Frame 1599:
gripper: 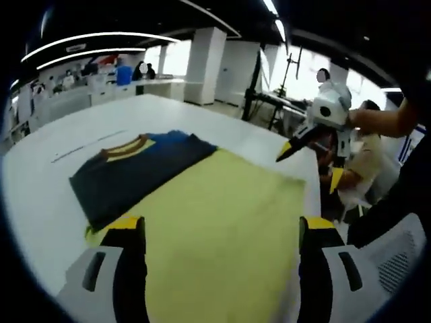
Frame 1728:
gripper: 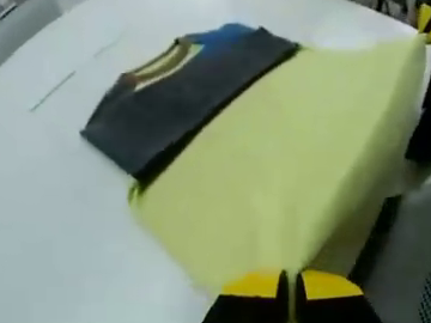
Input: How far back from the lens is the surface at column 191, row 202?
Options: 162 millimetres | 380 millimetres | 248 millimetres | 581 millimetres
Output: 248 millimetres
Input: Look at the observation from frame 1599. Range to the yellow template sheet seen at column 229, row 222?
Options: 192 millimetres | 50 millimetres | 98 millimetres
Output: 192 millimetres
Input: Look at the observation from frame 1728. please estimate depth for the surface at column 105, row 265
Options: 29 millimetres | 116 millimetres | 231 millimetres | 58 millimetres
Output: 231 millimetres
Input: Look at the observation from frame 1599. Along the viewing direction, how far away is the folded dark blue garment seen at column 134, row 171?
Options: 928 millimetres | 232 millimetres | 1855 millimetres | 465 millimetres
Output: 232 millimetres
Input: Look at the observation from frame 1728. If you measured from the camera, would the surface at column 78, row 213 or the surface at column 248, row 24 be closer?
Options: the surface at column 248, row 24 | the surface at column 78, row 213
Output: the surface at column 78, row 213
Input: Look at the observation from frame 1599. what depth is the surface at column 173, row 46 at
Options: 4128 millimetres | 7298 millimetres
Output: 4128 millimetres
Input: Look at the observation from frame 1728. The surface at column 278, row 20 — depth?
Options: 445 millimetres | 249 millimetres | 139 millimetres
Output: 445 millimetres
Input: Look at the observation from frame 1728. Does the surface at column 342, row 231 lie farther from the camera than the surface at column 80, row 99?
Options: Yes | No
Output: No
